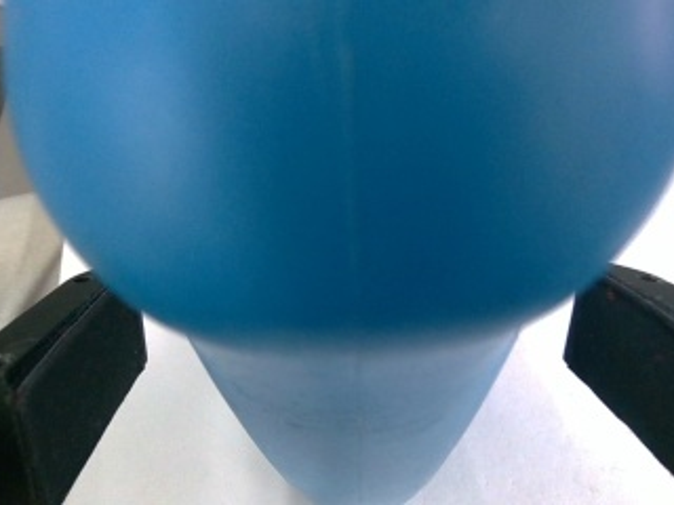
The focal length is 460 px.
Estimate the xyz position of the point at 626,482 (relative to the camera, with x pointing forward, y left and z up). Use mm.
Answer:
(158, -97, -77)

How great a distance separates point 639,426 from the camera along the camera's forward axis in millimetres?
81

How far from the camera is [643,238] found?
0.680 feet

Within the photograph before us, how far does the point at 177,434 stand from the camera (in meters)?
0.170

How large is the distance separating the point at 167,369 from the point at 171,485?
0.143 feet

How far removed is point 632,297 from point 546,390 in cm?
10.6

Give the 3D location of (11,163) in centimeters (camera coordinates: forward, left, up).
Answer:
(116.9, 87.1, 24.0)

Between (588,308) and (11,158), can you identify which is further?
(11,158)

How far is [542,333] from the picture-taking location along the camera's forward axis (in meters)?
0.186

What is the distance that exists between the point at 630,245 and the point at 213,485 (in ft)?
0.647

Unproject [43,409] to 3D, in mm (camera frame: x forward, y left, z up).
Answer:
(62, 41, -22)

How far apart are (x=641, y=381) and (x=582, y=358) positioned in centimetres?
1.4

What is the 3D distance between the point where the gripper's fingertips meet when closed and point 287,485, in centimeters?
9.2

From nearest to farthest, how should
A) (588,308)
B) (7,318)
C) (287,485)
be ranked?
(588,308), (287,485), (7,318)

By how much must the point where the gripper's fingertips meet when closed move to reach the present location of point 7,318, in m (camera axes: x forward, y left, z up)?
(0.255, 0.280, -0.050)

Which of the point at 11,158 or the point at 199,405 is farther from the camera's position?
the point at 11,158

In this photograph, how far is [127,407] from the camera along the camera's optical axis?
176mm

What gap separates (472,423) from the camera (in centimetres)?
16.9

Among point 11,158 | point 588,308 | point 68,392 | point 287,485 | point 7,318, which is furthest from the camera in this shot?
point 11,158

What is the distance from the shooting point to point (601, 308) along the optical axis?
0.289ft

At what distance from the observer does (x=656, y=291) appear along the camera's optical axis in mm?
83

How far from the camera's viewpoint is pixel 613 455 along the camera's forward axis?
0.162 m

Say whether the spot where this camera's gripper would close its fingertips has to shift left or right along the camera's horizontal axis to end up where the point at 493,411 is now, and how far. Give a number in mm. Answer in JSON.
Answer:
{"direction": "right", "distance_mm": 55}

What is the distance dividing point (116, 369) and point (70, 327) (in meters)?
0.016

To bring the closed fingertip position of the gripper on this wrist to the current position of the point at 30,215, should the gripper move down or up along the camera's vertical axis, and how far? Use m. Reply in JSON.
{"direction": "up", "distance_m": 0.039}

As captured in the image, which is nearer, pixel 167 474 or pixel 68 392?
pixel 68 392
